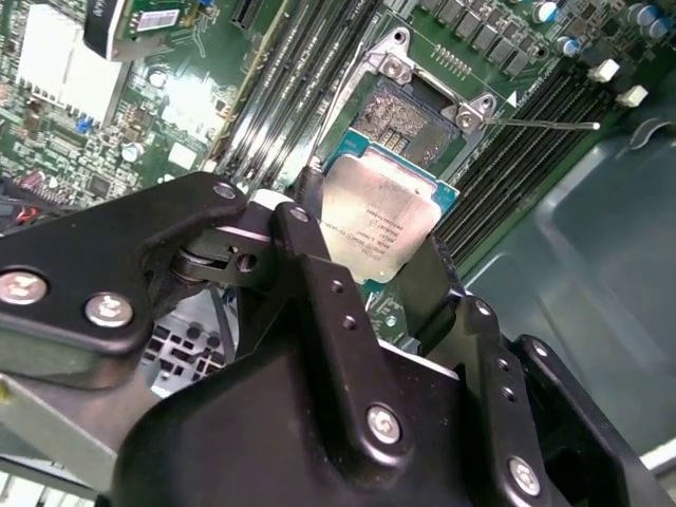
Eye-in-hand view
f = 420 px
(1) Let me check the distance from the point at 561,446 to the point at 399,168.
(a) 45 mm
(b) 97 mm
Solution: (b)
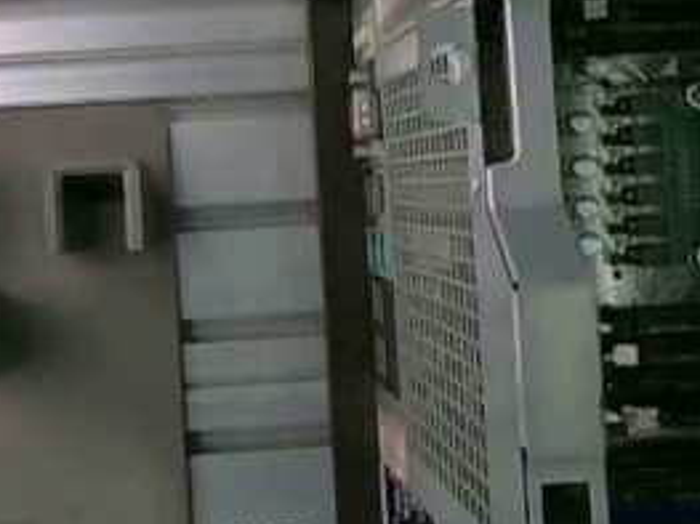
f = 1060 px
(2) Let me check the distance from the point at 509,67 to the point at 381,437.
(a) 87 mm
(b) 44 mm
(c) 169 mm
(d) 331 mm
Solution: (c)
